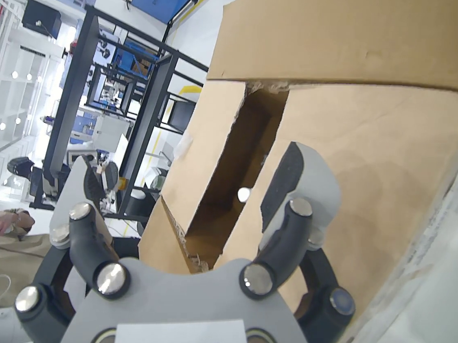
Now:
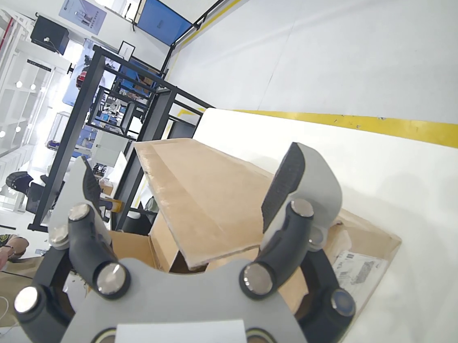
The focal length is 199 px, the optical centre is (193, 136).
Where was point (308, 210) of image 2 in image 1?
on the gripper
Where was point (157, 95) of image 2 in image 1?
[157, 65]
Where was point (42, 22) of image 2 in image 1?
[32, 5]
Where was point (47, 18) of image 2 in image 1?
[37, 1]
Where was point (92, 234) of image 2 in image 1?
on the gripper
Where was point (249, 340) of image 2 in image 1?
on the gripper
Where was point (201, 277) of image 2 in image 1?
on the gripper
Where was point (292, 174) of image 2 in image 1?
on the gripper
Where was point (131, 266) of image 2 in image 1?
on the gripper
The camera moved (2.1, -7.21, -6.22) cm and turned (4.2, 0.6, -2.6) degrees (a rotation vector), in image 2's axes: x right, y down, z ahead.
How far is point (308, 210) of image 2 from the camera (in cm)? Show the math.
In image 1: it moves with the camera, so can't triangulate
Depth: about 7.3 cm
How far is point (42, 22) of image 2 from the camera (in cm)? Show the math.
In image 1: (32, 5)
Lens distortion: too large to triangulate
Depth: about 289.6 cm
